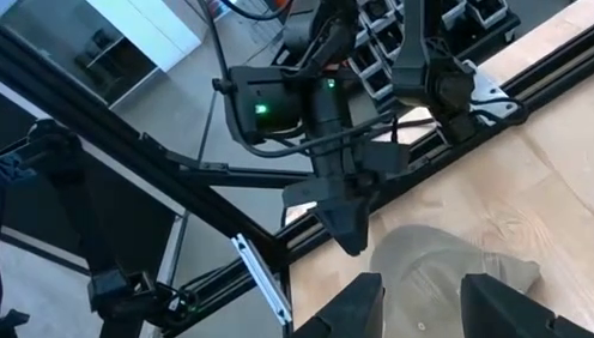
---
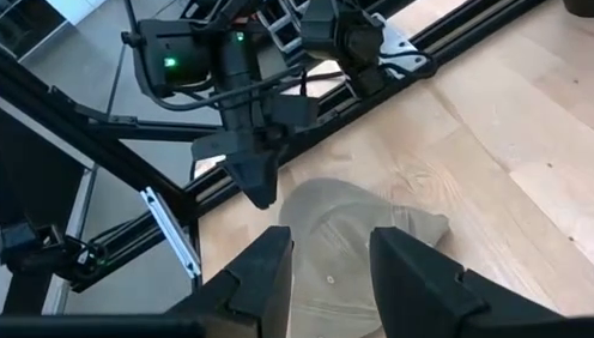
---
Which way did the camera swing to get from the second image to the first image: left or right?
left
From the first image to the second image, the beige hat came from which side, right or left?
right
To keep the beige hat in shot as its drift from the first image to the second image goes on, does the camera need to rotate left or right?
left
